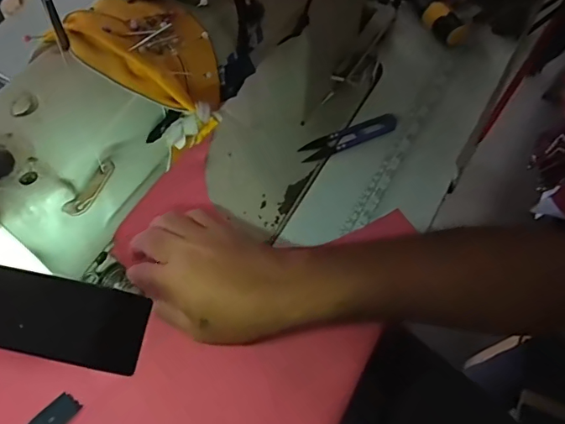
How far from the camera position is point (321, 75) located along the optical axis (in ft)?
1.461

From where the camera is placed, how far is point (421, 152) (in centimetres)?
48.9

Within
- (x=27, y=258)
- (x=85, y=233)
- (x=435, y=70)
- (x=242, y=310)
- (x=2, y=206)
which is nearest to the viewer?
(x=27, y=258)

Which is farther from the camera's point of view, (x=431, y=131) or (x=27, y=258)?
(x=431, y=131)

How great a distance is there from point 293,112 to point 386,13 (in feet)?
0.436

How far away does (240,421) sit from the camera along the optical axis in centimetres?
40.7

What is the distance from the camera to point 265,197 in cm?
46.4

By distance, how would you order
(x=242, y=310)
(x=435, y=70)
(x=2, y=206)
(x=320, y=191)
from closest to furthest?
(x=2, y=206)
(x=242, y=310)
(x=320, y=191)
(x=435, y=70)

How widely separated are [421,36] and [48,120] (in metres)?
0.455

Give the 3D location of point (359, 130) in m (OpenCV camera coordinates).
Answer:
(0.078, -0.083, 0.501)

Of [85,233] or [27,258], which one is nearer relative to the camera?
[27,258]

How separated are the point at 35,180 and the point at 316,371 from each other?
275mm

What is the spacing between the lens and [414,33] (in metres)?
0.564

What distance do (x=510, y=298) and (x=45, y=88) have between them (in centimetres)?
31.0

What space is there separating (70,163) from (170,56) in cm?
7.9

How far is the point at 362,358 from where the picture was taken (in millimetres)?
397

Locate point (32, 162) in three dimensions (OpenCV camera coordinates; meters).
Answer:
(-0.118, -0.023, 0.220)

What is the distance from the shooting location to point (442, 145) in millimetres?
491

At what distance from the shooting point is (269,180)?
475mm

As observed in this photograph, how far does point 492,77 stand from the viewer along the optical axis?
553 millimetres

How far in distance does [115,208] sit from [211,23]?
0.120 meters

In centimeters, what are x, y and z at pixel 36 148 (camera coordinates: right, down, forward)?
(-11.8, -3.0, 22.3)

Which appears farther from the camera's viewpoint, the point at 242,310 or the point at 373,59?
the point at 373,59
